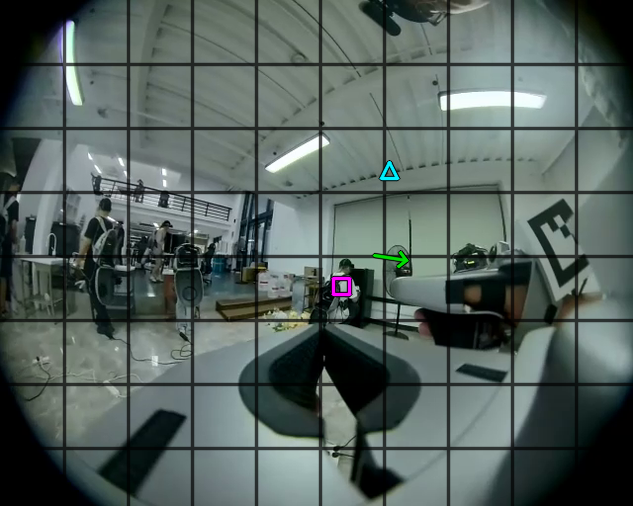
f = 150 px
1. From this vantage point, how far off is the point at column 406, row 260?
1.98m
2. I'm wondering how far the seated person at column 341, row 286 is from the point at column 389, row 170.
2.29m
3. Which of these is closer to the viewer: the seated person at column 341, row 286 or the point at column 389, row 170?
the seated person at column 341, row 286
